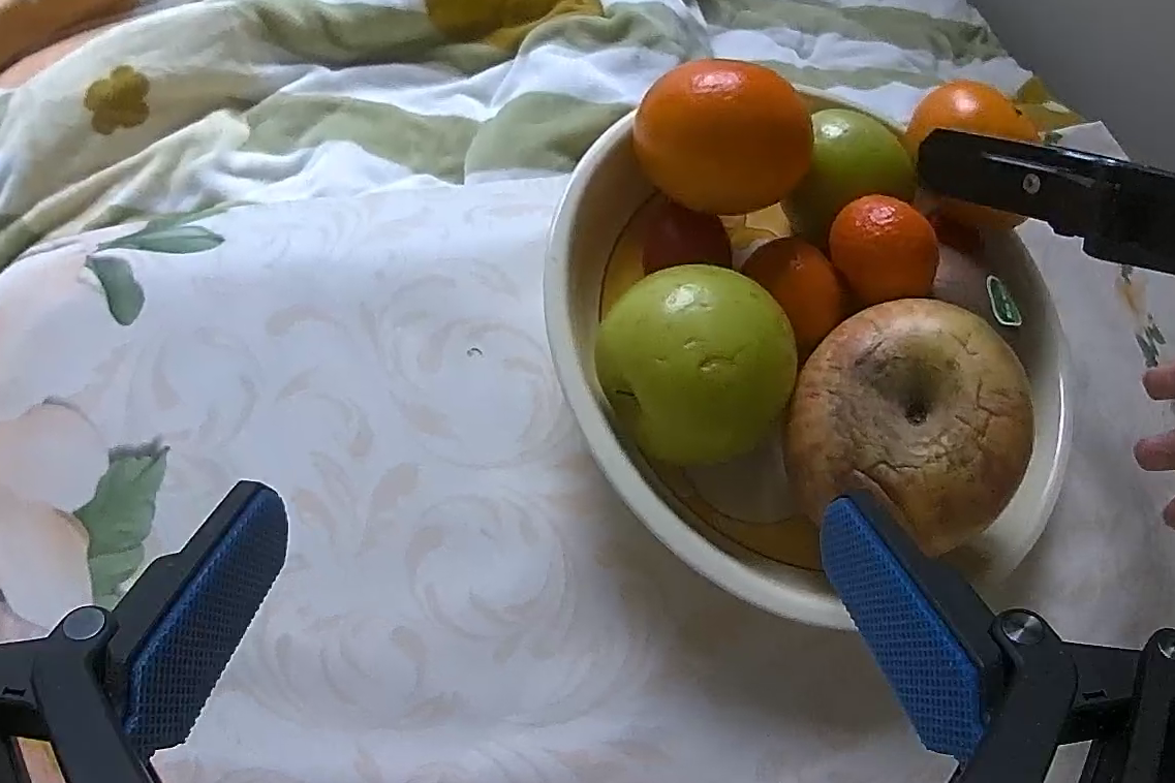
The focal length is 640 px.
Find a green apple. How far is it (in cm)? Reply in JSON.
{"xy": [696, 349], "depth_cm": 15.1}
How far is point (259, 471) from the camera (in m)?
0.174
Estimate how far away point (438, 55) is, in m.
0.534
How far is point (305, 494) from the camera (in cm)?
17.3
